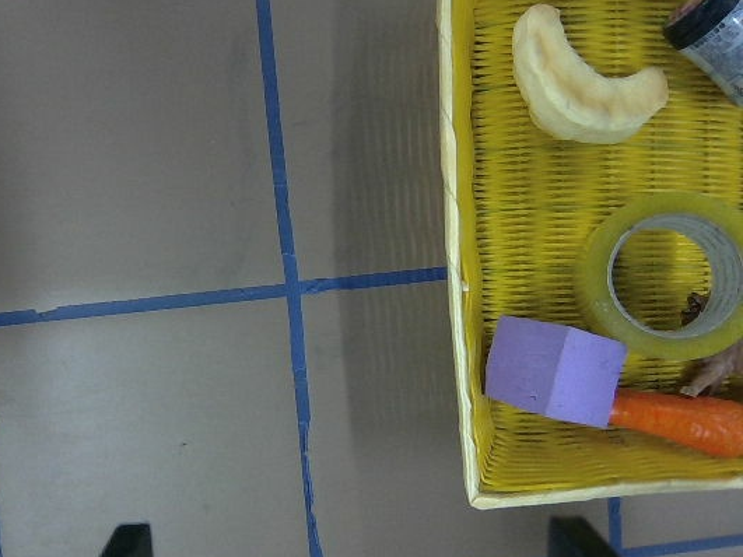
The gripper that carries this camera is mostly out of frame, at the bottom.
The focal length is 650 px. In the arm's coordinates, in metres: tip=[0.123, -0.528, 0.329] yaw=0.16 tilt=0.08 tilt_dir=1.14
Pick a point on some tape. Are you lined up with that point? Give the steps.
Tape: at (697, 216)
Where the gripper would land: (300, 360)
Gap right in the picture ~ 0.260 m
Gap up in the picture ~ 0.098 m
Picture right, in the arm's axes = (cos(yaw), sin(yaw)) = (cos(0.16), sin(0.16)) = (0.987, 0.159)
Picture up, in the arm's axes = (-sin(yaw), cos(yaw)) = (-0.159, 0.987)
Move = gap right * picture right + gap up * picture up = 0.260 * (0.987, 0.159) + 0.098 * (-0.159, 0.987) = (0.241, 0.138) m
New position = tip + move = (0.123, -0.528) + (0.241, 0.138) = (0.364, -0.390) m
Distance to move = sqrt(0.241**2 + 0.138**2) = 0.278 m
Lined up (within 0.02 m)? 0.278 >= 0.02, so no
